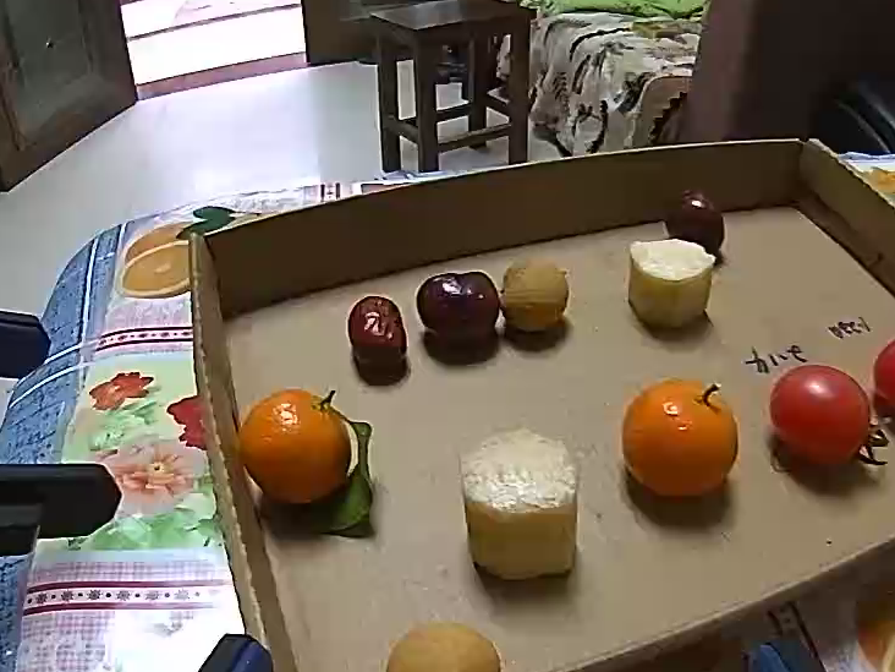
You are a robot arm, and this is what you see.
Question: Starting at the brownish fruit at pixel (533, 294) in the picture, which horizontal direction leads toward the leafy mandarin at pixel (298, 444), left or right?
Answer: left

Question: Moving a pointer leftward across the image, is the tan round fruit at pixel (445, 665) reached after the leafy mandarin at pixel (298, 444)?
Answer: no

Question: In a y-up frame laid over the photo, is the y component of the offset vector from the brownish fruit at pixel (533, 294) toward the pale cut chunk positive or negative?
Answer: negative

